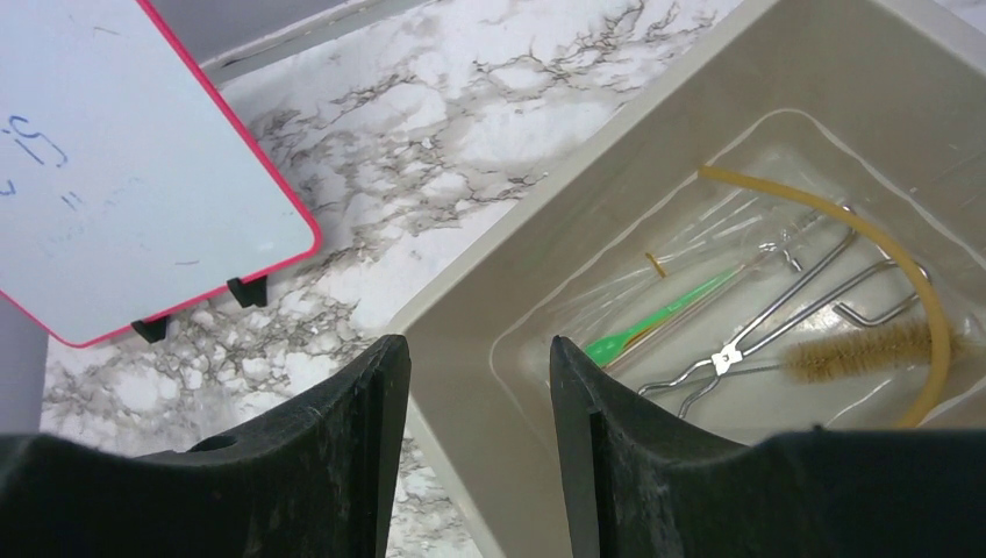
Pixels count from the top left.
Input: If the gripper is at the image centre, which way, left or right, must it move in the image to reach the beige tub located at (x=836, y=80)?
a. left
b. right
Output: b. right
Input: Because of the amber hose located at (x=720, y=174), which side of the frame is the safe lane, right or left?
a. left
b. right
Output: a. left
